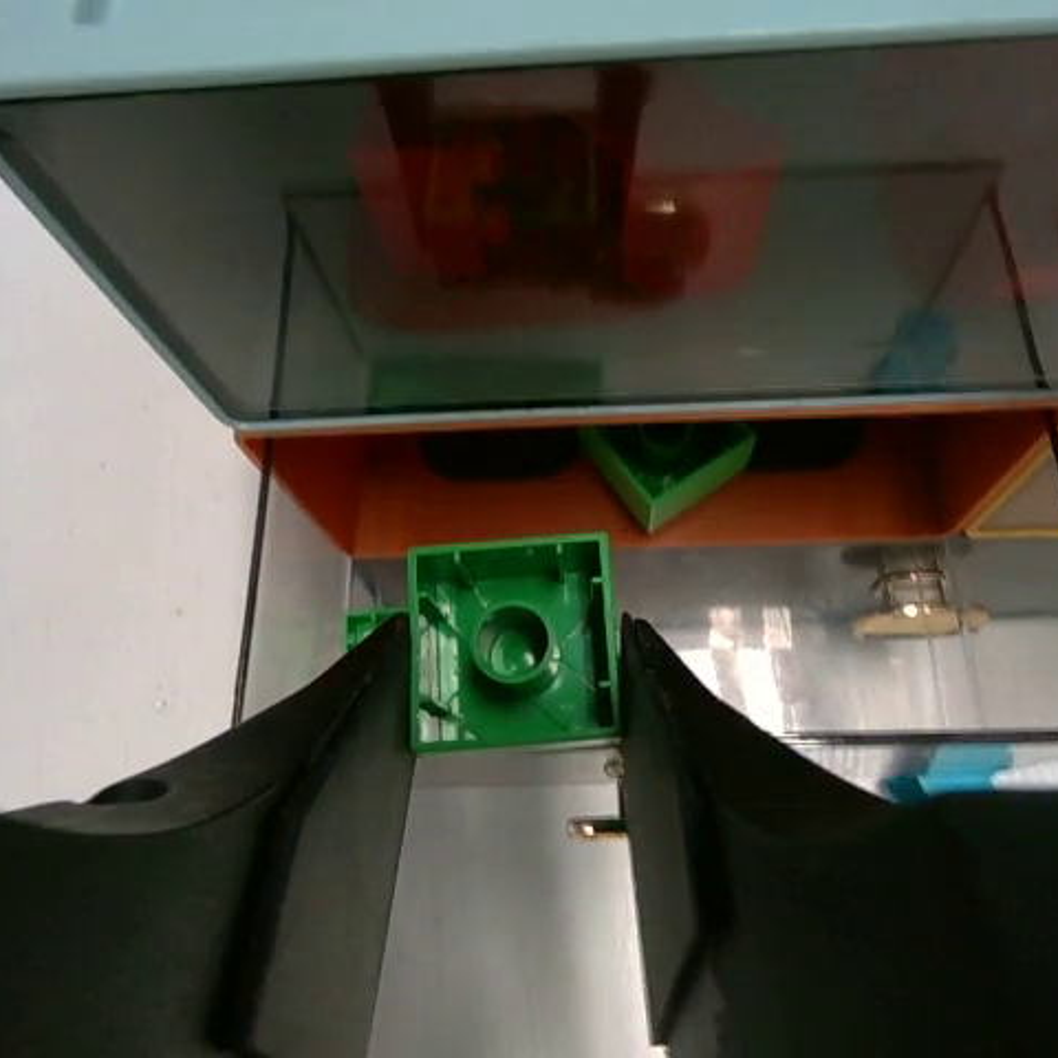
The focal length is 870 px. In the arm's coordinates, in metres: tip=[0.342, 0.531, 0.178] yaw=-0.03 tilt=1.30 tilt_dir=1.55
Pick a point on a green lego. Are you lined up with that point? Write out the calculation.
Green lego: pixel (510, 642)
Where the gripper would land if lowered vertically: (521, 638)
Offset right in the image ≈ -0.001 m
Offset up in the image ≈ -0.004 m
Image right, in the arm's axes = (cos(yaw), sin(yaw)) = (cos(-0.03), sin(-0.03)) = (1.000, -0.030)
Image up, in the arm's axes = (-sin(yaw), cos(yaw)) = (0.030, 1.000)
Move = offset right * image right + offset up * image up = -0.001 * (1.000, -0.030) + (-0.004) * (0.030, 1.000) = (-0.001, -0.004) m
New position = tip + move = (0.342, 0.531) + (-0.001, -0.004) = (0.341, 0.527) m
Distance to move = sqrt((-0.001)^2 + (-0.004)^2) = 0.004 m
Lined up (within 0.02 m)? 0.004 < 0.02, so yes
